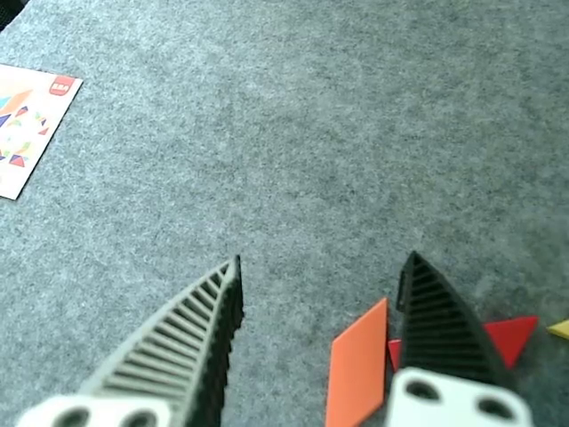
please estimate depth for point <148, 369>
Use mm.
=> 84 mm
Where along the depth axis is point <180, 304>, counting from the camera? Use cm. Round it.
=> 10 cm
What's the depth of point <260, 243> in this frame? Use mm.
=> 229 mm
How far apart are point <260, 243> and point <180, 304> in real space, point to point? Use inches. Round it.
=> 5 in
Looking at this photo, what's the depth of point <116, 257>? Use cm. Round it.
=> 24 cm
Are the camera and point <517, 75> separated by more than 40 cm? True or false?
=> False
